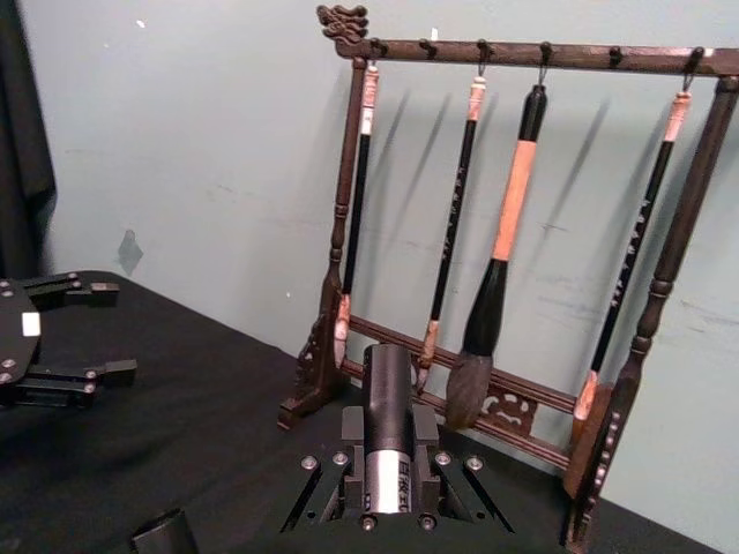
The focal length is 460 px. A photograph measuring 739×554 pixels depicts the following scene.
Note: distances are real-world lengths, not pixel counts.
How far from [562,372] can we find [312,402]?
230 mm

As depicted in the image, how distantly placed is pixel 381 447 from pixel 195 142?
54.3cm

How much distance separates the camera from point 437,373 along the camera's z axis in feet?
1.421

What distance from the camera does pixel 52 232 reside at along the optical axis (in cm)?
85.9

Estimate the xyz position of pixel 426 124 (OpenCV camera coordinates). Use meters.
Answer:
(0.054, -0.138, 0.408)

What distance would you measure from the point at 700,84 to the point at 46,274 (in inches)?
41.94

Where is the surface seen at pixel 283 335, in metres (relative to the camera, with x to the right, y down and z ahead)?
(-0.103, 0.072, 0.563)

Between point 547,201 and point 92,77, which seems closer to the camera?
point 547,201

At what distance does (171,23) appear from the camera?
56.6 centimetres

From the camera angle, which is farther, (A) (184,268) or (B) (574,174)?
(A) (184,268)

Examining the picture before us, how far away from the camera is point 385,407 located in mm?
153

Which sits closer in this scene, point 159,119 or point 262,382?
point 262,382

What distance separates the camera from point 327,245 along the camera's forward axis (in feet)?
1.640

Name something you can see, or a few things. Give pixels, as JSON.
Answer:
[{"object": "silver band", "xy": [388, 483]}]

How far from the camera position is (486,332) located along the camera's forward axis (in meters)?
0.328

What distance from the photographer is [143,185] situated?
2.182 feet

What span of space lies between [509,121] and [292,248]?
0.274 metres

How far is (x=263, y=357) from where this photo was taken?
54.4cm
